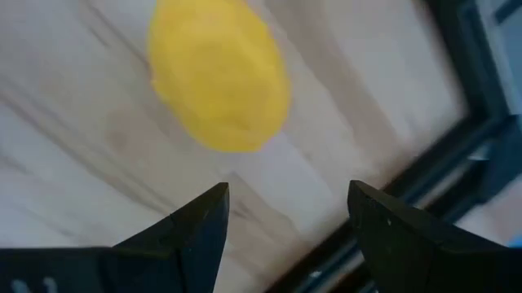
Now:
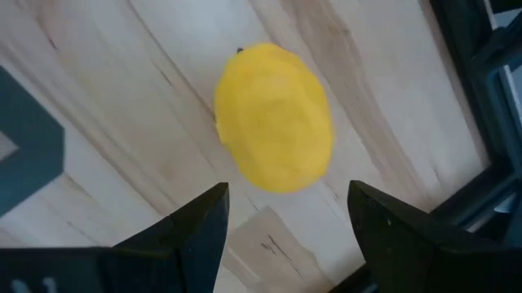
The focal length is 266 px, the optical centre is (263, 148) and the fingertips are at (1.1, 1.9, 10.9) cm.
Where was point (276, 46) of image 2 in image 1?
out of view
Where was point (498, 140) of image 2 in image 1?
[474, 86]
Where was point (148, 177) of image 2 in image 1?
[95, 149]
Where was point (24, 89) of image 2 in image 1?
out of view
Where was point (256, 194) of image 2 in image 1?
[215, 159]
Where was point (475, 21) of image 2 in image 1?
out of view
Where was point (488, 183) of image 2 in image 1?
[465, 132]
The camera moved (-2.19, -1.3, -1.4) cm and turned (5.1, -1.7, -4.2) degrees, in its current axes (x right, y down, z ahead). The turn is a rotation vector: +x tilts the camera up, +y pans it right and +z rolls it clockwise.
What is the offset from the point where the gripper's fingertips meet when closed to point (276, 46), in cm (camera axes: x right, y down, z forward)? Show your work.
Same point in image 1: out of view, so can't triangulate
Depth ≈ 16.4 cm
Right of the camera = (x - centre x) × depth / focal length = (276 - 263) × 16.4 / 266 = 0.8 cm
Down from the camera = (y - centre y) × depth / focal length = (46 - 148) × 16.4 / 266 = -6.3 cm
From the fingertips = (right, down, depth) - fingertips = (0.8, -6.3, 16.4) - (1.1, 1.9, 10.9) = (-0.3, -8.2, 5.5) cm
Between the fingers? no
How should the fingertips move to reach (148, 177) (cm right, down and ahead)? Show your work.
Same point in image 1: (95, 149)
Lens distortion: small
Corrected for the turn = (95, 149) rotated by (-5.1, 1.7, 4.2) degrees = (105, 161)
Parallax in x = 105 - 148 = -43 px
Pixels from centre = 105 - 263 = -158 px
Depth = (focal length × move right - pixels from centre × move ahead) / parallax = (266 × (-2.19) - (-158) × (-1.4)) / (-43) = (-582.54 - 221.2) / (-43) = -803.74 / (-43) = 18.7 cm
Right of the camera = (x - centre x) × depth / focal length = (148 - 263) × 18.7 / 266 = -8.1 cm
Down from the camera = (y - centre y) × depth / focal length = (177 - 148) × 18.7 / 266 = 2.0 cm
From the fingertips = (right, down, depth) - fingertips = (-8.1, 2.0, 18.7) - (1.1, 1.9, 10.9) = (-9.2, 0.1, 7.8) cm
Between the fingers? no
